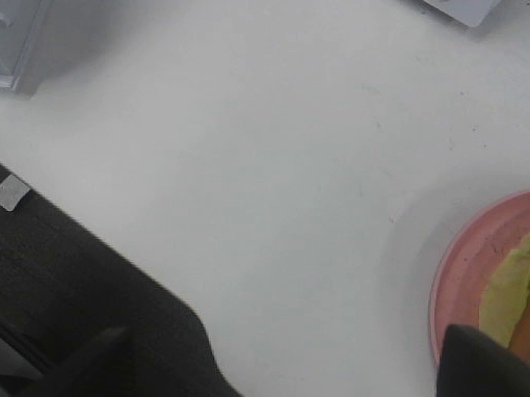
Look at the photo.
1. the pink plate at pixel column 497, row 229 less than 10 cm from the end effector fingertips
No.
